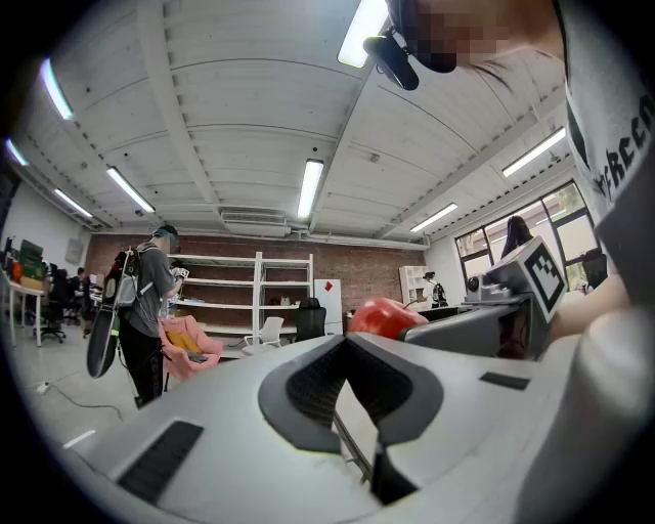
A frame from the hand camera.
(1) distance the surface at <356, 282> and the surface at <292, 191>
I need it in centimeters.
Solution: 237.7
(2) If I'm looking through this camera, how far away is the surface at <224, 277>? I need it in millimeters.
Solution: 2609
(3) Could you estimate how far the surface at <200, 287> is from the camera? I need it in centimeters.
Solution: 237.7
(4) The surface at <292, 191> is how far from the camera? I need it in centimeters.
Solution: 222.5
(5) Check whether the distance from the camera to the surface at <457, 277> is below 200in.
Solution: Yep
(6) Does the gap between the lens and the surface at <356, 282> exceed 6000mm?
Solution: Nope
